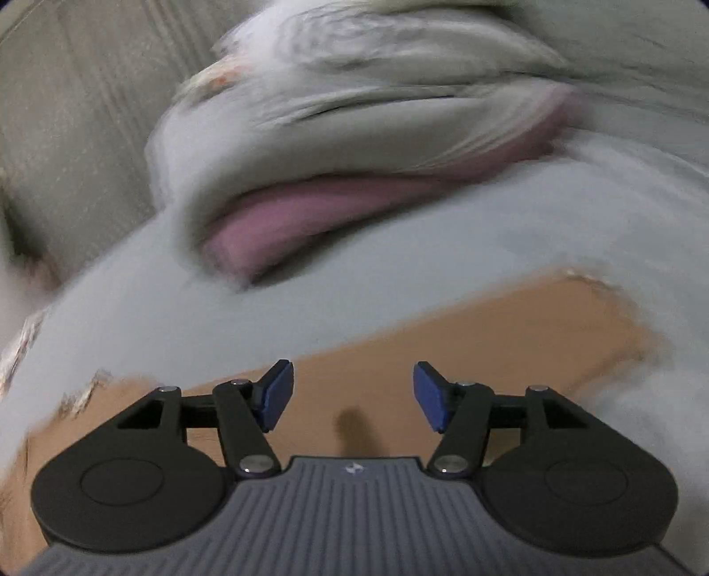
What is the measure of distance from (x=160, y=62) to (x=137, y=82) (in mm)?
198

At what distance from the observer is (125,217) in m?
1.898

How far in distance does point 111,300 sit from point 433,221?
65.6 cm

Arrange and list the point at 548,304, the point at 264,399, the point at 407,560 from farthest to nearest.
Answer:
the point at 548,304
the point at 264,399
the point at 407,560

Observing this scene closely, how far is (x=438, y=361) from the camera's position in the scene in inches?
6.76

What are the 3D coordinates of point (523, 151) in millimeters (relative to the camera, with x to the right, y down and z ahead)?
(207, -174, 348)

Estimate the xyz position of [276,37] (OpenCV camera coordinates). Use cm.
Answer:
(-10.9, -34.4, 34.1)

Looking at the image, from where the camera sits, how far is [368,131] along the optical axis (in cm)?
32.0

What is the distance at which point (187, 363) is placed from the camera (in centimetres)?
29.1

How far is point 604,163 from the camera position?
0.275 meters

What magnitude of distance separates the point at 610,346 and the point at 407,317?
0.139 m

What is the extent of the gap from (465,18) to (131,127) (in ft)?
7.328

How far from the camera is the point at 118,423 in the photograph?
0.204 ft

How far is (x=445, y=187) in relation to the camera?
1.198 feet

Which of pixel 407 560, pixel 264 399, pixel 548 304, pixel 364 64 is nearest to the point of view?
pixel 407 560

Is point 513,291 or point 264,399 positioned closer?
point 264,399

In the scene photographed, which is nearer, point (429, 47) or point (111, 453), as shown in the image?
point (111, 453)

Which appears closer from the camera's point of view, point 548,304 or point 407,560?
point 407,560

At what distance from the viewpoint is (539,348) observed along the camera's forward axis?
152mm

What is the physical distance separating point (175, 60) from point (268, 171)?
2137 mm

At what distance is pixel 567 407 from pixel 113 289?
2.739 feet

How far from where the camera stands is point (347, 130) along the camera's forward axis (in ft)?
1.034

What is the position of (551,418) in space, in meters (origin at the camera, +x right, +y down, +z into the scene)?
(0.054, 0.035, 0.075)
